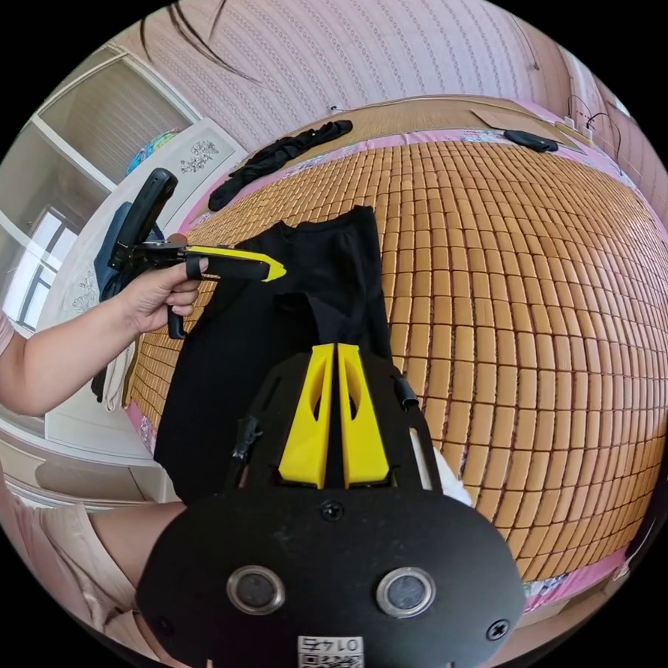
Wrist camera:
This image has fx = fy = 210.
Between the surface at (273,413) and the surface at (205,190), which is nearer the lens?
the surface at (273,413)
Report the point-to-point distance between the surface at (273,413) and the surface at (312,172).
76.7 cm
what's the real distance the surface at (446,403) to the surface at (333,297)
20.7 cm
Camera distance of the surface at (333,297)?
30.7 cm
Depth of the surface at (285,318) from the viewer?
32.9 cm
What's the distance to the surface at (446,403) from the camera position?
19.3 cm
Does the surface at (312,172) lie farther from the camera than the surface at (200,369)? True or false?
true
